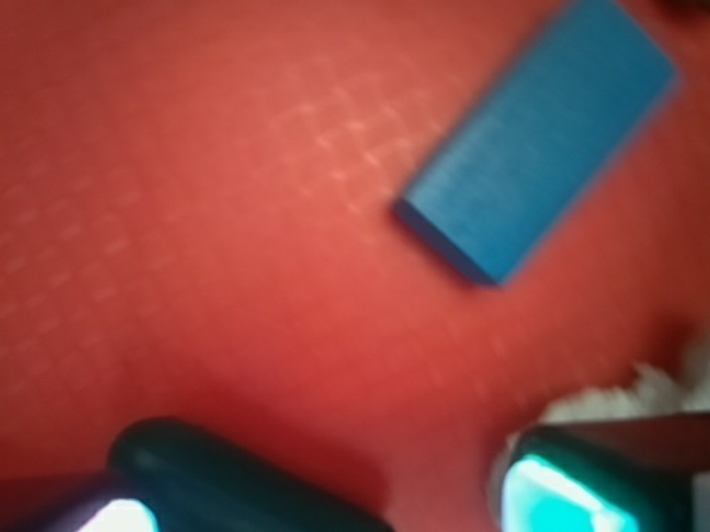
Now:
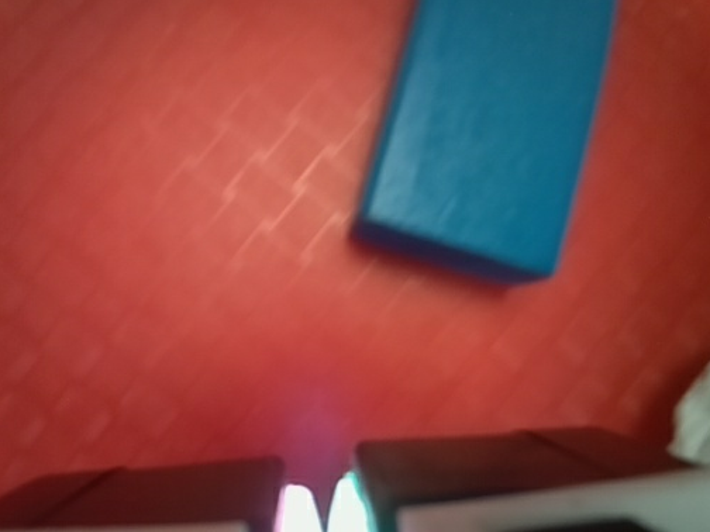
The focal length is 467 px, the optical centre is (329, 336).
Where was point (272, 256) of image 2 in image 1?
[332, 197]
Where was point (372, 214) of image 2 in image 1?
[411, 200]
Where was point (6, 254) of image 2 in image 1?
[150, 112]
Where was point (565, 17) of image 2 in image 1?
[592, 127]
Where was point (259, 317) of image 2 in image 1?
[307, 233]
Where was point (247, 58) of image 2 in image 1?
[374, 51]
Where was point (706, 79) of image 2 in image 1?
[682, 206]
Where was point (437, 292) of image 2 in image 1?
[429, 268]
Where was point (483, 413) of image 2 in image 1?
[423, 360]
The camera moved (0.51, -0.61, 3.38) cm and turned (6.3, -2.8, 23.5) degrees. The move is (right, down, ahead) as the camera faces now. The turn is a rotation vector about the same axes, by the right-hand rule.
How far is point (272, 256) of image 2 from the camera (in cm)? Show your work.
Same point in image 1: (332, 197)
Lens distortion: small
Corrected for the turn = (332, 197) rotated by (-6.3, 2.8, -23.5) degrees = (310, 256)
Parallax in x = 310 - 272 = 38 px
Pixels from centre = 310 - 329 = -19 px
Depth = (focal length * move right - pixels from centre * move ahead) / parallax = (467 * 0.51 - (-19) * 3.38) / 38 = (238.17 - (-64.22)) / 38 = 302.39 / 38 = 8.0 cm
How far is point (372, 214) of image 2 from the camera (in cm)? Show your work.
Same point in image 1: (411, 200)
Lens distortion: small
Corrected for the turn = (411, 200) rotated by (-6.3, 2.8, -23.5) degrees = (382, 227)
Parallax in y = 227 - 214 = 13 px
Pixels from centre = 227 - 336 = -109 px
Depth = (focal length * move down - pixels from centre * move ahead) / parallax = (467 * (-0.61) - (-109) * 3.38) / 13 = (-284.87 - (-368.42)) / 13 = 83.55 / 13 = 6.4 cm
